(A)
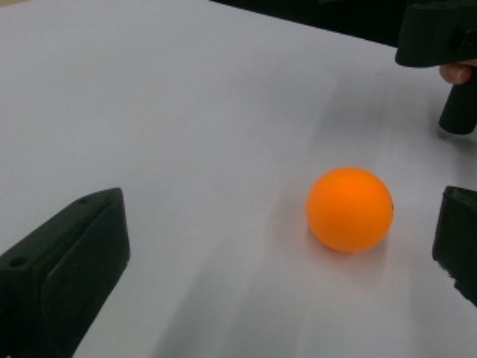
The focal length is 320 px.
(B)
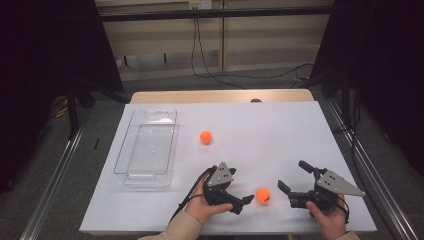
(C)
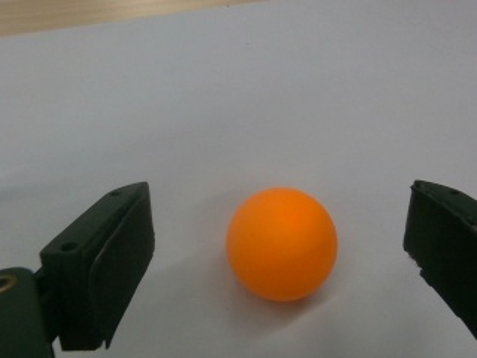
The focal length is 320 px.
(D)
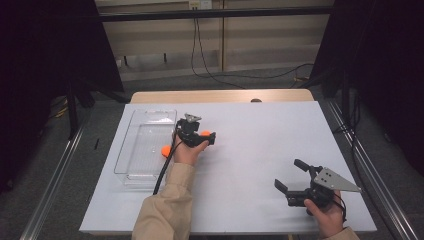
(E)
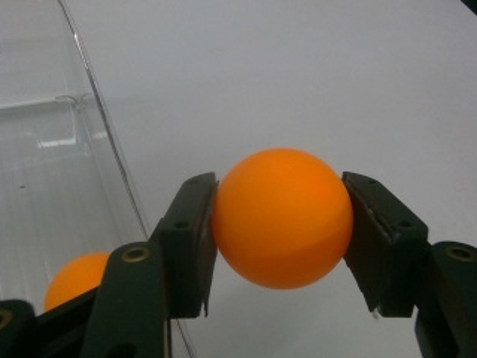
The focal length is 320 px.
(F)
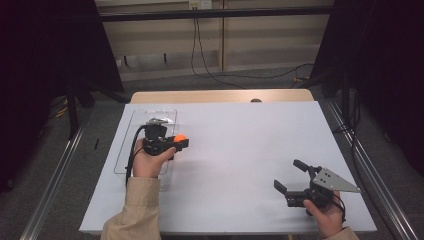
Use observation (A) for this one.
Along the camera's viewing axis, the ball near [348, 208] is 13.7 centimeters out.
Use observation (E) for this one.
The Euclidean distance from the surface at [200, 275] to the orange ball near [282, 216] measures 2.6 centimeters.
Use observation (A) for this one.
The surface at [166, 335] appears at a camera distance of 12.6 centimeters.
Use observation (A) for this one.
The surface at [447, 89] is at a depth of 31.0 centimeters.
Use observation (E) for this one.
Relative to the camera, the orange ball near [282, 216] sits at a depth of 7.0 centimeters.
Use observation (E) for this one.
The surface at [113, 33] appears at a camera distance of 26.2 centimeters.
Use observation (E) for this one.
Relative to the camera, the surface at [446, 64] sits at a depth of 38.0 centimeters.
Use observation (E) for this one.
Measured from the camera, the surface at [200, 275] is 7.9 centimeters away.
